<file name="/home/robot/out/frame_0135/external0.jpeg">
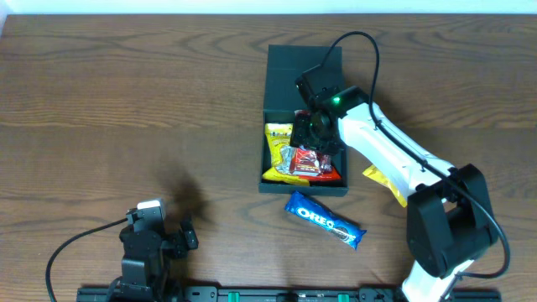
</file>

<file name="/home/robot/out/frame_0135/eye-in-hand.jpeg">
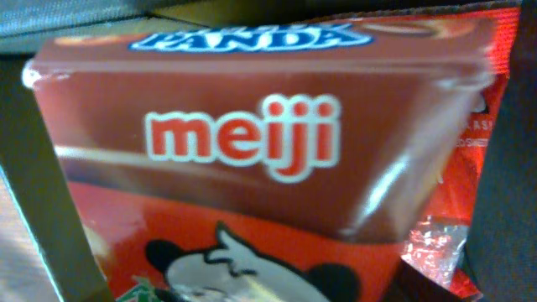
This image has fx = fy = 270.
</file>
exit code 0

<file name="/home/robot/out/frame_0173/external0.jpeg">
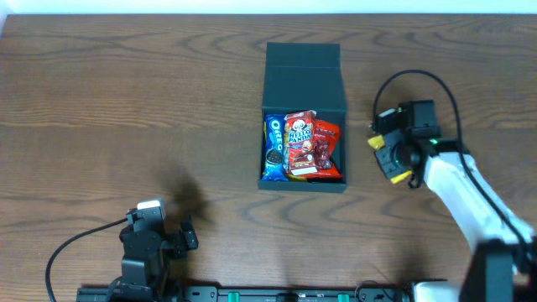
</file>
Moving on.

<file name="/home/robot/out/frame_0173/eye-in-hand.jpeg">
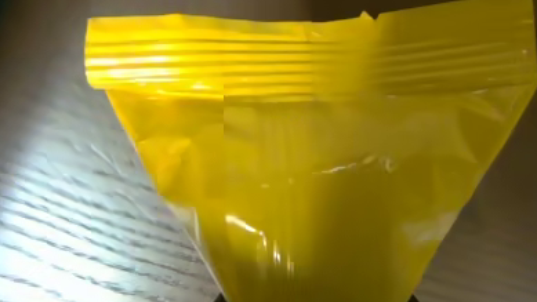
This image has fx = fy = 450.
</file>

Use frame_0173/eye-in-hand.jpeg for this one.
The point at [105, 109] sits 15 cm from the camera.
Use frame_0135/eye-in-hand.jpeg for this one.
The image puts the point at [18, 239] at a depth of 24 cm.
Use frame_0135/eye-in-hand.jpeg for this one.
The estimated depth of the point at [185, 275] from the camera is 6 cm.
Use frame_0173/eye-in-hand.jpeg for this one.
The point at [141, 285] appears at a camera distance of 16 cm.
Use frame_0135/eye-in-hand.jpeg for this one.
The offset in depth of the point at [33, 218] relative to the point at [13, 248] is -14 cm.
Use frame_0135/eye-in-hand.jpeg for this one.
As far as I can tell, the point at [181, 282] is 6 cm from the camera.
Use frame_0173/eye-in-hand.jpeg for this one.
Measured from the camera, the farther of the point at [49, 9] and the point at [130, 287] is the point at [130, 287].
